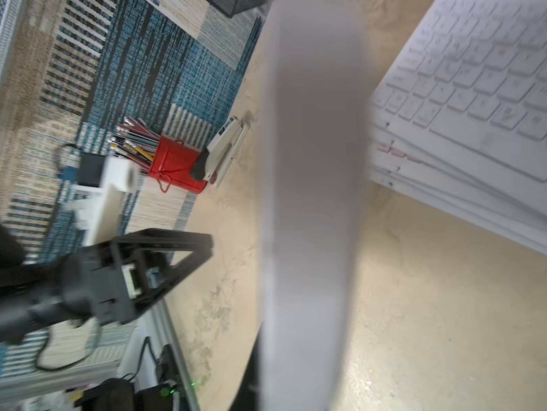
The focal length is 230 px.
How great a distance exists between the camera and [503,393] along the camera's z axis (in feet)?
0.518

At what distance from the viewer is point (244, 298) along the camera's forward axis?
37.1 cm

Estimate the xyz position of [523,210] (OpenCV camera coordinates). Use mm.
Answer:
(174, 3, 158)

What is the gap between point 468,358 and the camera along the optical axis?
0.570 feet

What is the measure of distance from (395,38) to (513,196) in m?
0.219

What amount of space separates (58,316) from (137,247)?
3.69 inches

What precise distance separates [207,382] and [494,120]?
49.1cm

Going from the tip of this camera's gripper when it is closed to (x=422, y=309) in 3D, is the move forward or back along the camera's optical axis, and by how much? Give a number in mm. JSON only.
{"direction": "forward", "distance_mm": 105}

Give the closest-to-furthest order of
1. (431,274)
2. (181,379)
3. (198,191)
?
(431,274) < (181,379) < (198,191)

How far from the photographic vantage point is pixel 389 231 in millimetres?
233

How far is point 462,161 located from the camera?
18.0cm

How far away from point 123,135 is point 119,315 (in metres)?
0.367

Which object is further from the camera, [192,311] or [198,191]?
[198,191]

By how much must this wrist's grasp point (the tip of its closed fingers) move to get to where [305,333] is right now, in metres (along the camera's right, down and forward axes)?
(0.019, 0.027, 0.053)

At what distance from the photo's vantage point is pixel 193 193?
650mm

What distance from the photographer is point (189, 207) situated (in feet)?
2.201

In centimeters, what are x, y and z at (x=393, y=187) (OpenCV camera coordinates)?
(12.4, -1.7, 23.5)

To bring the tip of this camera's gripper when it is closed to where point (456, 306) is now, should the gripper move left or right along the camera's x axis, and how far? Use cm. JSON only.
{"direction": "right", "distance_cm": 14.7}

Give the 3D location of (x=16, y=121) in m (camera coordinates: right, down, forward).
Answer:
(-0.462, -0.140, 0.417)

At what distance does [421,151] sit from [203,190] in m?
0.463

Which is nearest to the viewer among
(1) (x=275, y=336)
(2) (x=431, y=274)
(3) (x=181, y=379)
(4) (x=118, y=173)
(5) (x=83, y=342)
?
(1) (x=275, y=336)

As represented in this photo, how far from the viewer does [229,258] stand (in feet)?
1.391

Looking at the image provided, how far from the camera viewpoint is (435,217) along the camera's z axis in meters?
0.208

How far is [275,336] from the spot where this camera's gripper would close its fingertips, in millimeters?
18

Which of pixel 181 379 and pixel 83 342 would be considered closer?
pixel 181 379

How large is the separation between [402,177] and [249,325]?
11.14 inches
